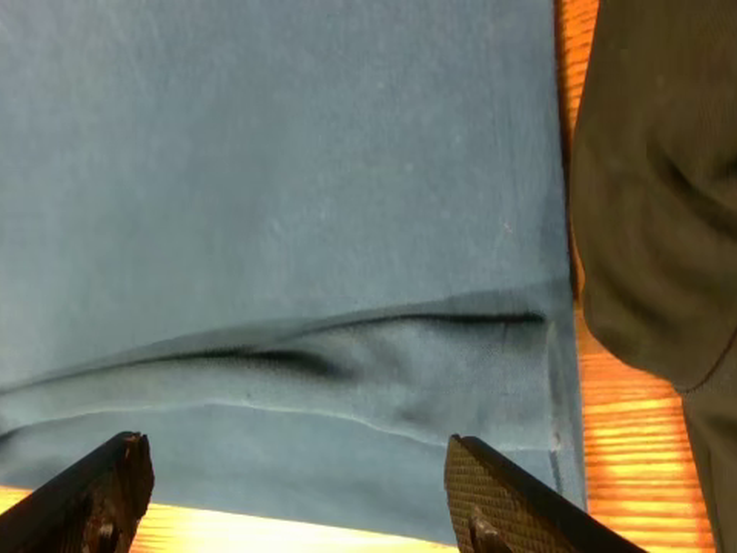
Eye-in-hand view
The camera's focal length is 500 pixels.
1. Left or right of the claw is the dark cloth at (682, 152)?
right
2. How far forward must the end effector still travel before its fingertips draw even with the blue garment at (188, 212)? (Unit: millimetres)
approximately 191 mm
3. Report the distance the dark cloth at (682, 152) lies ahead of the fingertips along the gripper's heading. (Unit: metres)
approximately 0.082 m
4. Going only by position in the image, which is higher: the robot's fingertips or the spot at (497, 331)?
the spot at (497, 331)
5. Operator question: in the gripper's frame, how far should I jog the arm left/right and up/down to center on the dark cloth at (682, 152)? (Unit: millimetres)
right by 118 mm / up by 42 mm
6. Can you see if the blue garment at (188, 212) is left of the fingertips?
yes
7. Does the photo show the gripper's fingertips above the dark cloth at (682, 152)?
no
